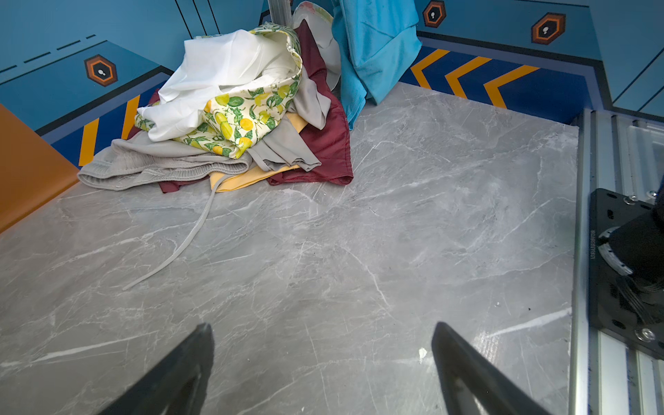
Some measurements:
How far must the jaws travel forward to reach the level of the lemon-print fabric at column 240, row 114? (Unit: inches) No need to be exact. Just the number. 13
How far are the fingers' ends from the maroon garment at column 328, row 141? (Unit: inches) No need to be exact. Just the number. 14
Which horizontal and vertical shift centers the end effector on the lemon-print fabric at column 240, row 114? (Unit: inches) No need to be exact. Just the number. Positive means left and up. (5, 2)
